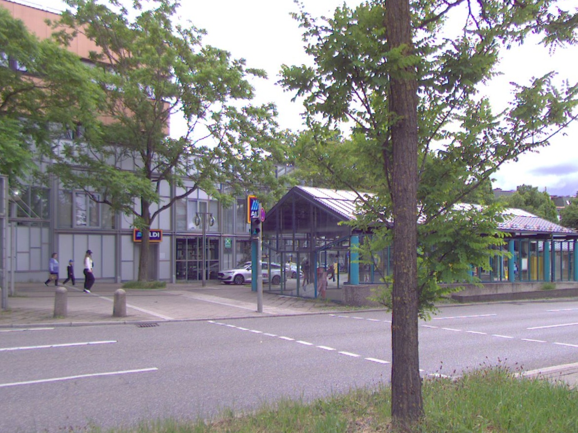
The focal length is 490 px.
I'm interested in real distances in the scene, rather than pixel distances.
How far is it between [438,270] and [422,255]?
0.16 m

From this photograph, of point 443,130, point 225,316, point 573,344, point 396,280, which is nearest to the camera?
point 396,280

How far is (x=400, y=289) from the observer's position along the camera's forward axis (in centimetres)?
326

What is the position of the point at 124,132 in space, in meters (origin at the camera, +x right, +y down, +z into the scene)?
(-7.56, -3.68, 22.96)

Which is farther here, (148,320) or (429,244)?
(148,320)

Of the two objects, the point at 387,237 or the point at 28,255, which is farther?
the point at 28,255

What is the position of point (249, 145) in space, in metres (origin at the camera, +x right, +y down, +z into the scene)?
(-1.95, -3.38, 24.57)

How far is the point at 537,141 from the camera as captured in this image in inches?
121

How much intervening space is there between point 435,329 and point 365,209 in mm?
7834

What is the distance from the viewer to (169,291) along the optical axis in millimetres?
20931

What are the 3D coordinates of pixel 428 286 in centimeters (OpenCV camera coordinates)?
(108, 52, 369)

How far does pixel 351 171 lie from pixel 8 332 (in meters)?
9.61

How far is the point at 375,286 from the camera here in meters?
3.64

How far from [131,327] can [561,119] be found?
1018 centimetres

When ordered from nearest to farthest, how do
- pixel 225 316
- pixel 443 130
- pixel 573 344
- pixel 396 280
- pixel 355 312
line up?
pixel 396 280 → pixel 443 130 → pixel 573 344 → pixel 225 316 → pixel 355 312

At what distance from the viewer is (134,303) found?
15687mm

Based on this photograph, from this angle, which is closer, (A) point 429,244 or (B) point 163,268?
(A) point 429,244

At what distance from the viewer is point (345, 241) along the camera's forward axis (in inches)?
145

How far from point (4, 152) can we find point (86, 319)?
19.5 feet

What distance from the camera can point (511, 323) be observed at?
11711 millimetres

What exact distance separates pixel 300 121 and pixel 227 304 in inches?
507

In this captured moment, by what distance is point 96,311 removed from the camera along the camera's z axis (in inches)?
524

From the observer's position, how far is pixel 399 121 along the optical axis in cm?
327
